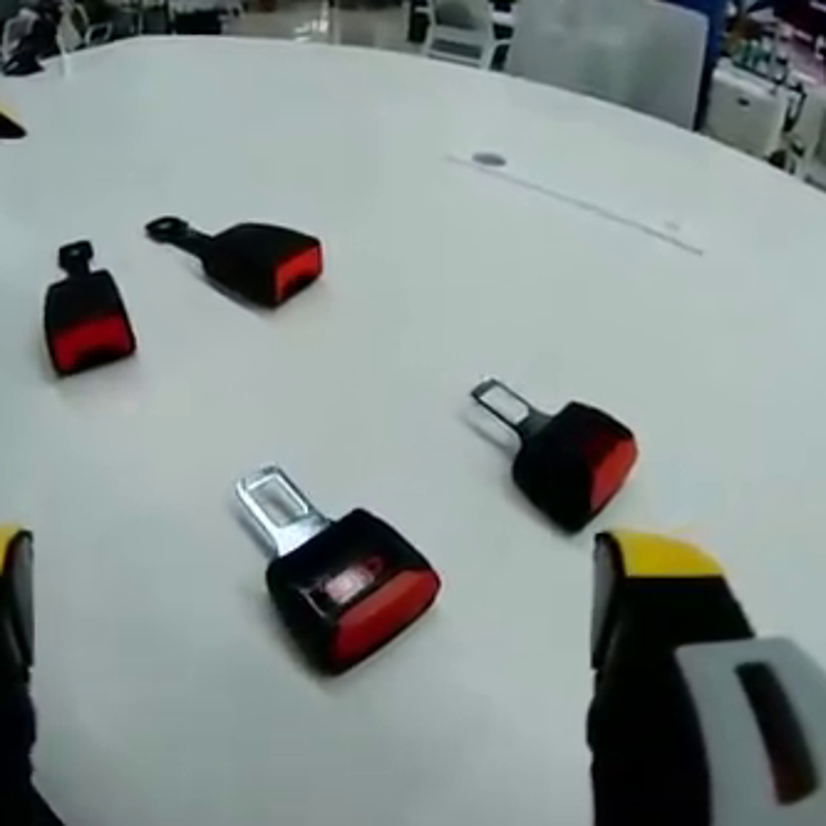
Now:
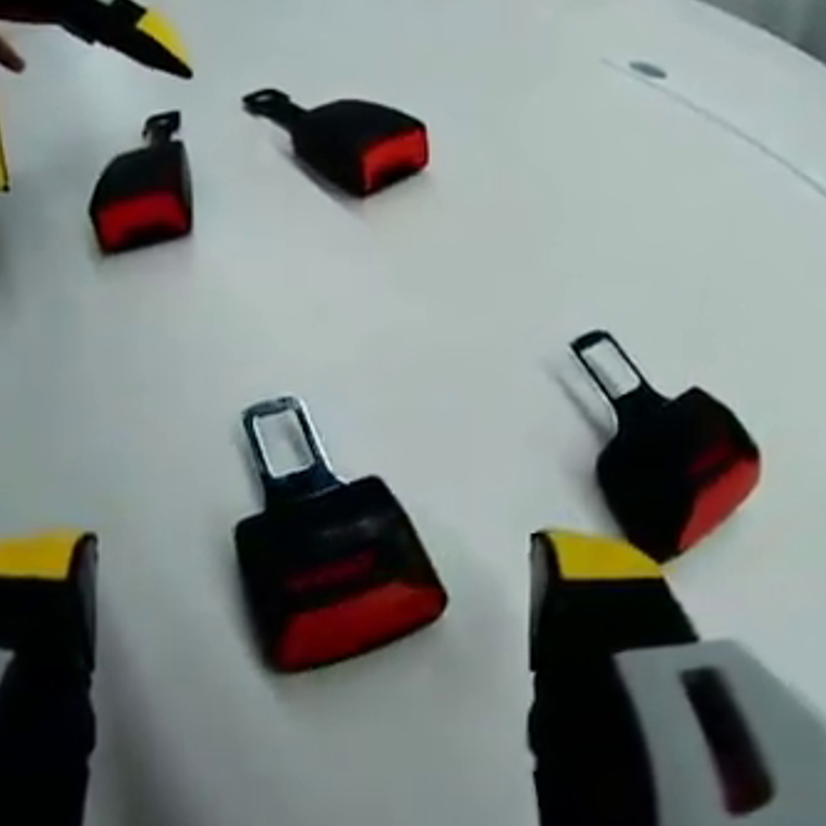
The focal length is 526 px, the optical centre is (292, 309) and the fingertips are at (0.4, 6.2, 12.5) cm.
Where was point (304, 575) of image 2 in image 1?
[334, 588]
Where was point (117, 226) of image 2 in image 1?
[70, 351]
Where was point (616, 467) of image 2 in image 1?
[526, 471]
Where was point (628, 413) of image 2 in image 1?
[527, 432]
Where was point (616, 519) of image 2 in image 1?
[537, 507]
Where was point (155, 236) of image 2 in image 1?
[104, 357]
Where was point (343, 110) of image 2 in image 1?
[245, 233]
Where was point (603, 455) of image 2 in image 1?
[514, 465]
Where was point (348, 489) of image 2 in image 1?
[341, 523]
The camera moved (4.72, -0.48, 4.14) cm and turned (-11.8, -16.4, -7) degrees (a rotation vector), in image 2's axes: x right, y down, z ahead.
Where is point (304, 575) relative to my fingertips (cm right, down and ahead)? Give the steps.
In image 1: (334, 588)
Lens distortion: significant, but it mostly cancels in the depth
Corrected for the turn = (334, 588) rotated by (11.8, 16.4, 7) degrees = (455, 484)
Disparity in x = 455 - 304 = 151 px
Pixels from centre = 455 - 292 = 163 px
Depth = (focal length * move right - pixels from centre * move ahead) / disparity = (526 * 4.72 - 163 * 4.14) / 151 = (2482.72 - 674.82) / 151 = 1807.9 / 151 = 12.0 cm
Right of the camera: about 0.3 cm
Down from the camera: about 6.7 cm
Offset = (right, down, depth) - fingertips = (0.3, 6.7, 12.0) - (0.4, 6.2, 12.5) = (-0.1, 0.5, -0.5) cm
Between the fingers? yes
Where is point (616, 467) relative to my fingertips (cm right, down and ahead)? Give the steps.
In image 1: (526, 471)
Lens distortion: too large to triangulate
Depth: about 13.6 cm
Right of the camera: about 10.1 cm
Down from the camera: about 4.9 cm
Offset = (right, down, depth) - fingertips = (10.1, 4.9, 13.6) - (0.4, 6.2, 12.5) = (9.7, -1.3, 1.1) cm
Between the fingers? no
